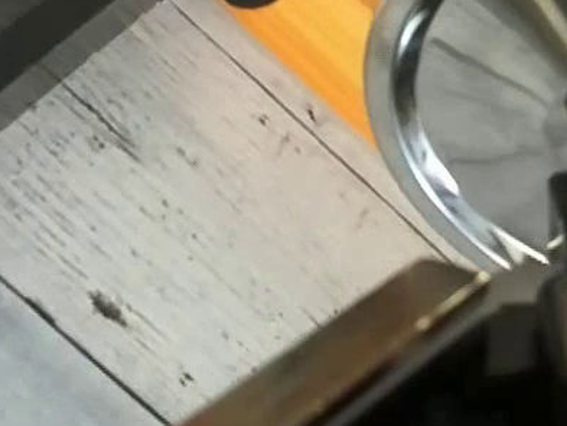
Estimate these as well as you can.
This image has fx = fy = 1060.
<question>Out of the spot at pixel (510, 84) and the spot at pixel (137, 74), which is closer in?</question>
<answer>The spot at pixel (510, 84).</answer>
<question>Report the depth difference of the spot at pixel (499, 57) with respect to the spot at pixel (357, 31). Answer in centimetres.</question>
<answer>Roughly -16.5 cm.</answer>
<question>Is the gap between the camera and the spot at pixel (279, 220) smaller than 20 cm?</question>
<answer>No.</answer>
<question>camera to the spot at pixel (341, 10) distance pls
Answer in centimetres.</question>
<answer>Roughly 33.8 cm.</answer>
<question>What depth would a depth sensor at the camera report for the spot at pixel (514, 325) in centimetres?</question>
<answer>Roughly 12.3 cm.</answer>
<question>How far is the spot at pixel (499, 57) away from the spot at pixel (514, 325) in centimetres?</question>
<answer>Roughly 6.7 cm.</answer>
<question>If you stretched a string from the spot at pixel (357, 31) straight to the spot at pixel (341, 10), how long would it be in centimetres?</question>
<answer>Roughly 0.8 cm.</answer>
